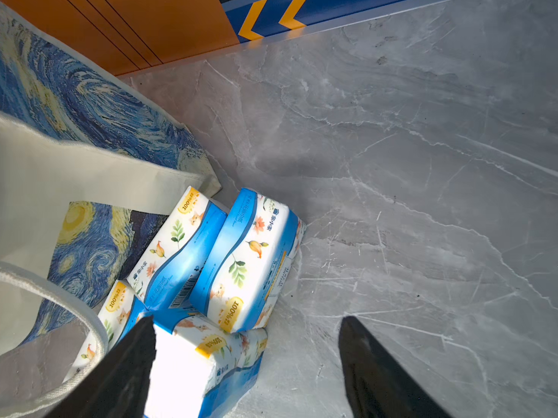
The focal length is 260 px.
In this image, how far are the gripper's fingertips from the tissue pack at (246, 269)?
16.8 cm
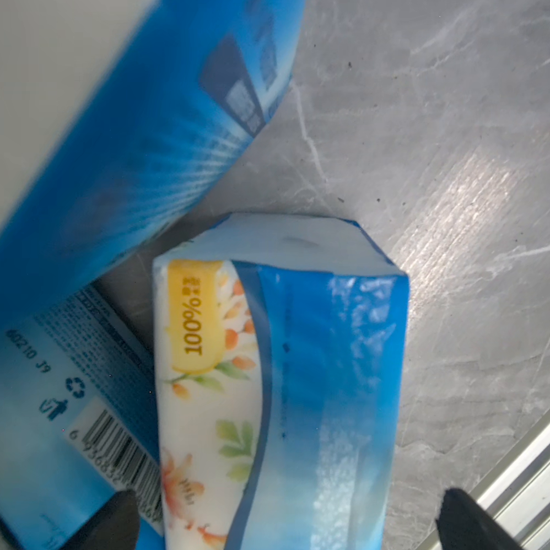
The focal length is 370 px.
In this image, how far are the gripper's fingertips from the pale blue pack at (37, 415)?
7.8 cm
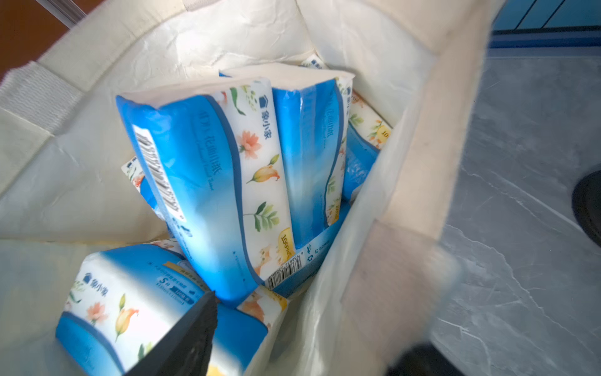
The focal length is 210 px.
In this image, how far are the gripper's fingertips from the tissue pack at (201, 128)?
8.8 cm
